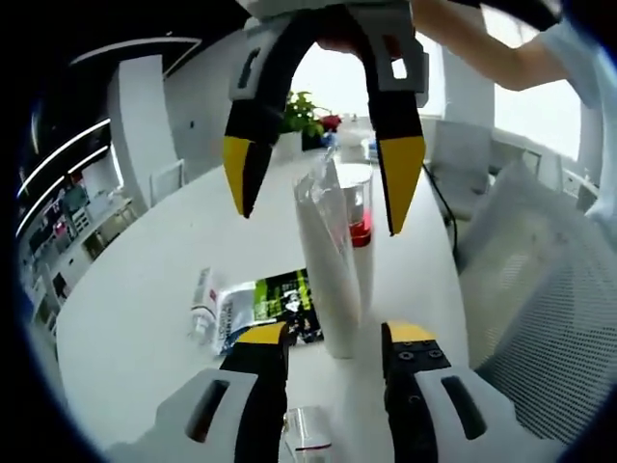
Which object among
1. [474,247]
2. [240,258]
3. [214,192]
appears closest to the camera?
[474,247]

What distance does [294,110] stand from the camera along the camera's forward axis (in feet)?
2.594

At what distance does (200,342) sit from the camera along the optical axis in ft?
0.646

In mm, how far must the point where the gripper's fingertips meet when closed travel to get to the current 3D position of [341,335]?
25

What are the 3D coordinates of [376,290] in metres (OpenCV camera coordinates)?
(0.060, 0.068, 0.248)

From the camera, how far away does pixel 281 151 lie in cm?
88.1

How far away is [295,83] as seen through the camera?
180.4 cm

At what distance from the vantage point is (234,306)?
243 millimetres

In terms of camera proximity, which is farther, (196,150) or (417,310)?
(196,150)

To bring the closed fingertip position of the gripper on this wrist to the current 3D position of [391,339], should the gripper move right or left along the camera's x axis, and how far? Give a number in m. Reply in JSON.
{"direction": "right", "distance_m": 0.031}

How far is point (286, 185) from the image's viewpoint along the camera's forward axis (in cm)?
59.7

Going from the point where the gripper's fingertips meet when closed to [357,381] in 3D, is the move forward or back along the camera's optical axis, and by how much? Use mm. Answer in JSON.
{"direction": "forward", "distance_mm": 34}

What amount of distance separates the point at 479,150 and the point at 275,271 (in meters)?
1.522

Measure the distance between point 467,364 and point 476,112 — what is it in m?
2.415

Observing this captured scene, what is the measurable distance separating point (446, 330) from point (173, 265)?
48.2 cm

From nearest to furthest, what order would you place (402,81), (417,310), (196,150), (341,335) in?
(402,81) < (341,335) < (417,310) < (196,150)

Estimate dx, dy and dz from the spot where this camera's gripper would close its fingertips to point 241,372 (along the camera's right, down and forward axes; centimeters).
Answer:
(-3.0, 0.0, -6.6)

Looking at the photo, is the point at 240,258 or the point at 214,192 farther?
the point at 214,192

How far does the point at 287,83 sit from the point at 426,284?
0.264m

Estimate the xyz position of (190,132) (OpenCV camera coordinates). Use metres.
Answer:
(-1.950, -1.465, 2.094)

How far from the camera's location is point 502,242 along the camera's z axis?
0.195m

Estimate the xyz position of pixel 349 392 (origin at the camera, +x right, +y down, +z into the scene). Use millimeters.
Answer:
(19, 145, 150)

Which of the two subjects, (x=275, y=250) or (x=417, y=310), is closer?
(x=417, y=310)

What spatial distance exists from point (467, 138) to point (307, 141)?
3.614 feet

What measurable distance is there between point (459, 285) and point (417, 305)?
72 mm

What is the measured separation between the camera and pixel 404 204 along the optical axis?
0.089 metres

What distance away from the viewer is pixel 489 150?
1018mm
